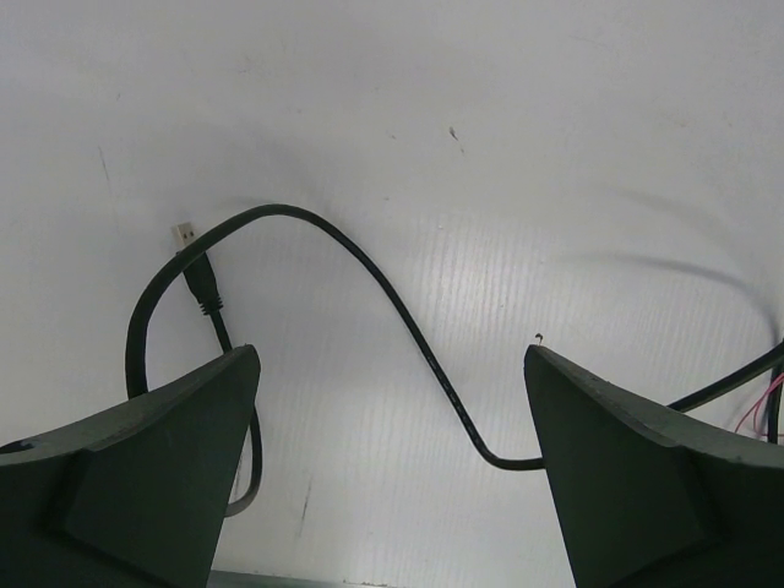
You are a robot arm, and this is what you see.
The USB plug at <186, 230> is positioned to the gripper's left.
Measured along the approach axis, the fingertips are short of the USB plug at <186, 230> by 11 cm.
